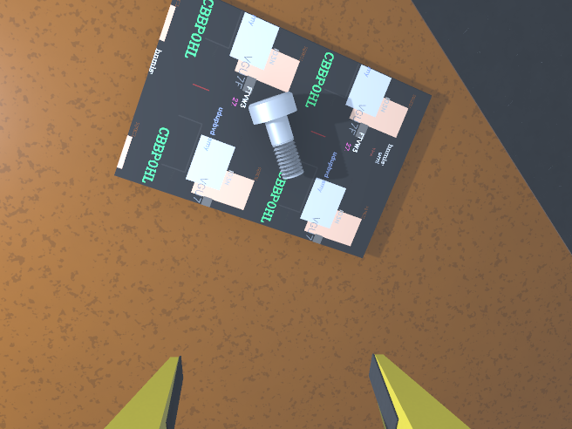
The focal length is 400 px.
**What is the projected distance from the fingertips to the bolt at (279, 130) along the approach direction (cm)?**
roughly 21.6 cm

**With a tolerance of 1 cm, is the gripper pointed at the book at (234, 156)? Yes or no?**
no

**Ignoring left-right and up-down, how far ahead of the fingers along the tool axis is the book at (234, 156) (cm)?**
roughly 23.4 cm

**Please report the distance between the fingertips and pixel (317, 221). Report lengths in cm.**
roughly 24.6 cm

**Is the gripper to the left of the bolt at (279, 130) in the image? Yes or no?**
yes

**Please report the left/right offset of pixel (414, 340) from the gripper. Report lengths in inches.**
6.7 in right

